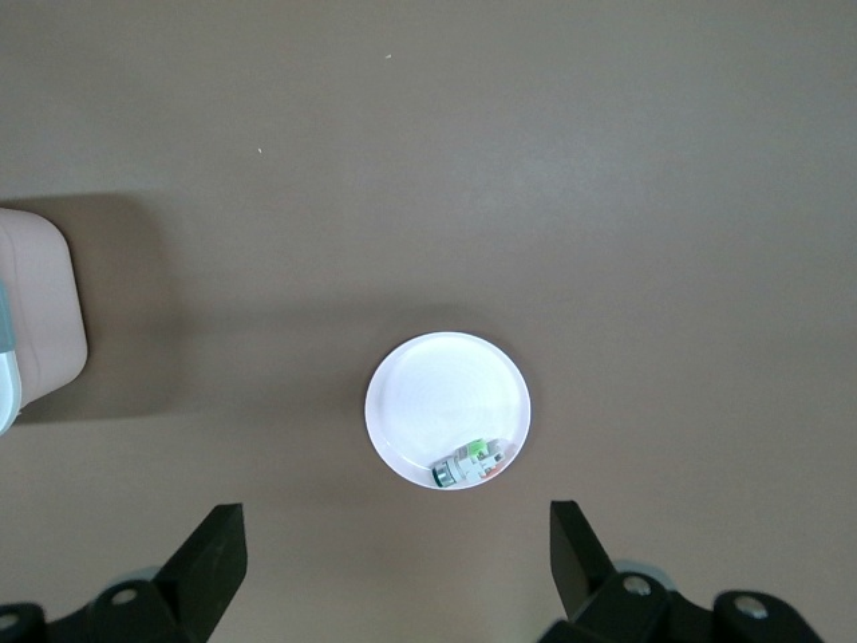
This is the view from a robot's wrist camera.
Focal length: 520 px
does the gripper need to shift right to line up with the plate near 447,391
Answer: Yep
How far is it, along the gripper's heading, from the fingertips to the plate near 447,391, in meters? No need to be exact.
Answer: 0.42 m
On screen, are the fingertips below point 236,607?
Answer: Nope
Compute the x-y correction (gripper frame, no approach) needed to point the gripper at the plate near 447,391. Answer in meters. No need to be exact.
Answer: 0.03 m to the right, then 0.07 m down
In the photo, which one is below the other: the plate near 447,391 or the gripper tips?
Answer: The gripper tips
